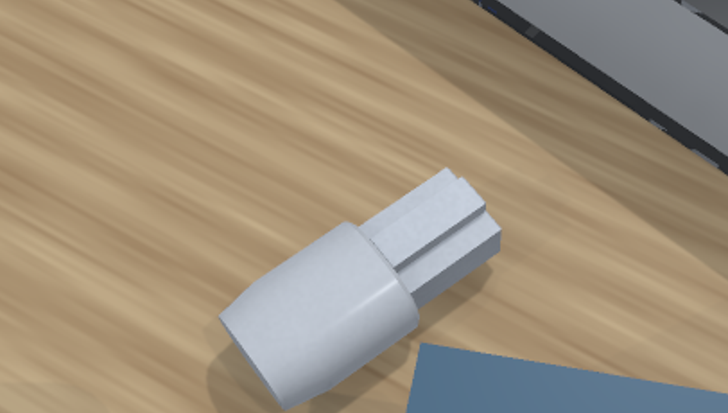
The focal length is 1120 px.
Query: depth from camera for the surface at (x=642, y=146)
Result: 158mm
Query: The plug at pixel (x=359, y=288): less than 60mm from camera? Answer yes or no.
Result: no
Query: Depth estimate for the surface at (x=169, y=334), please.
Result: 151mm
